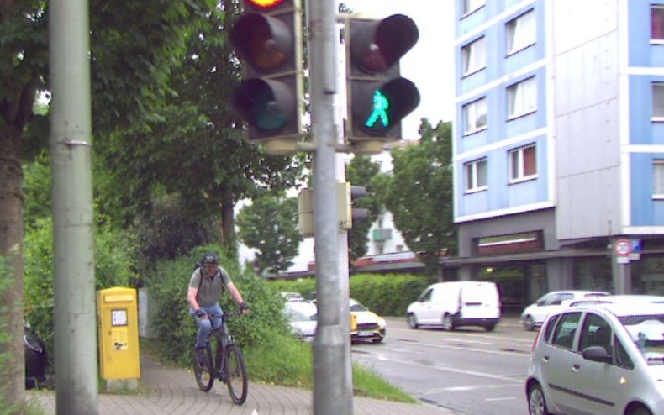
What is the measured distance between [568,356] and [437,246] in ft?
118

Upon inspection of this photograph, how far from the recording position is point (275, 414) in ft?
31.2

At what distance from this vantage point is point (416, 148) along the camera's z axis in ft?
154

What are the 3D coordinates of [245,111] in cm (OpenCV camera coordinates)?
(-39, -41, 379)

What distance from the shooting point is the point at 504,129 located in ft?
132

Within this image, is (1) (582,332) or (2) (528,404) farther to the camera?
(2) (528,404)

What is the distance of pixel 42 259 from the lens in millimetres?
13855

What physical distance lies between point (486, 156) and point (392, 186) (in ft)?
20.5

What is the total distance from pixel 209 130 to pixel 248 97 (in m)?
13.1

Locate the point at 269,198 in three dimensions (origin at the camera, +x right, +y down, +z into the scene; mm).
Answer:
(-1119, -149, 14868)

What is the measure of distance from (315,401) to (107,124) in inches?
195

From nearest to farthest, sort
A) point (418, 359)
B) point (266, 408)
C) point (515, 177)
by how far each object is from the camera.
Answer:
point (266, 408), point (418, 359), point (515, 177)

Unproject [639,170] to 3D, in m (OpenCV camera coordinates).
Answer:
(10.76, -1.13, 33.71)

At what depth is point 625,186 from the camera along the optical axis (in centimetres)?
3361

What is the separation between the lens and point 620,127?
33927 mm

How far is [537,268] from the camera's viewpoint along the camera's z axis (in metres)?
45.2

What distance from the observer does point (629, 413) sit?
9250 mm

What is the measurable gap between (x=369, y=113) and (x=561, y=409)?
25.6ft

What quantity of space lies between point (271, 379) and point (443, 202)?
33980 millimetres

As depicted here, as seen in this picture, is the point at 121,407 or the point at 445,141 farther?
the point at 445,141

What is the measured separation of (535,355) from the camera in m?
11.5

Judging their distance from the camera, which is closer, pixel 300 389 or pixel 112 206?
pixel 300 389

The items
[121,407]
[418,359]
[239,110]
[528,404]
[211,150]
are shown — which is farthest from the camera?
[418,359]
